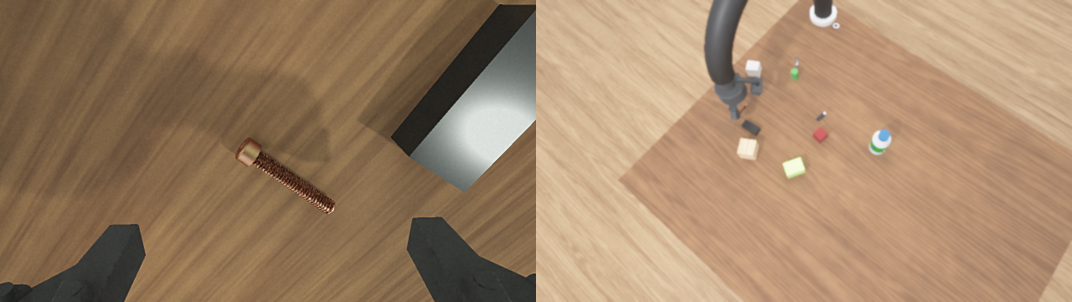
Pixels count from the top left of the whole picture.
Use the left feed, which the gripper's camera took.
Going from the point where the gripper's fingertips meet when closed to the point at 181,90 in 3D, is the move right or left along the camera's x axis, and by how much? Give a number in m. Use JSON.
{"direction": "left", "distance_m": 0.032}

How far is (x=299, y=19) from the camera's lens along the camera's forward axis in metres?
0.110

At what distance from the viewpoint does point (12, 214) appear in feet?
0.454

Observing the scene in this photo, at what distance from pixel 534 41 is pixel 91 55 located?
13.5 centimetres

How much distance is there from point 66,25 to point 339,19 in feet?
0.288

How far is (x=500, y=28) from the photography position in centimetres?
10.2

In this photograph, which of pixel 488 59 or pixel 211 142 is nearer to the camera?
pixel 488 59

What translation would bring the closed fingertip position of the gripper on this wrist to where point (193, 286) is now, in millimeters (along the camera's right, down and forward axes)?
(-36, 35, 53)

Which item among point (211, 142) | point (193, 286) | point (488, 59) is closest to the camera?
point (488, 59)

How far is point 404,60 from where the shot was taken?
0.115 meters

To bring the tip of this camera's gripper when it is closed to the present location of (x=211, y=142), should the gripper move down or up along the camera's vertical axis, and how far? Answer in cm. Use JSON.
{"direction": "up", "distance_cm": 2.9}

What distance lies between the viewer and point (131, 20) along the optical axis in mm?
109

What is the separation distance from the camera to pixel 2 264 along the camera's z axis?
0.148m

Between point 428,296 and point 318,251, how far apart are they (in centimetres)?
5.9

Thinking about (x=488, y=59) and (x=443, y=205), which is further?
(x=443, y=205)

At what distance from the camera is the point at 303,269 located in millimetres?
151

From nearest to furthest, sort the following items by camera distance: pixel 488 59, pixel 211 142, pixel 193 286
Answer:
pixel 488 59, pixel 211 142, pixel 193 286

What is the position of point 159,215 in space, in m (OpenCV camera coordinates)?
(-0.044, 0.026, 0.139)

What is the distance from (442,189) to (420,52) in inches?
2.18

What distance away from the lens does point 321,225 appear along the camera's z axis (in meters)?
0.142

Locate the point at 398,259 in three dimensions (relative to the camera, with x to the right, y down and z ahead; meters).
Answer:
(0.057, 0.047, 0.149)

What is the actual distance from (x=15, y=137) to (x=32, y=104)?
0.016 metres

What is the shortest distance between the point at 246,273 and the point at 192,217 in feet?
0.119

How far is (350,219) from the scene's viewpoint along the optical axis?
5.53 inches

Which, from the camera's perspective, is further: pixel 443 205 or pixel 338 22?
pixel 443 205

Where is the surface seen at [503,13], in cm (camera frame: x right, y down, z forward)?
(7.2, -4.2, 10.4)

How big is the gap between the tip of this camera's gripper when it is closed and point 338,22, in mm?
70
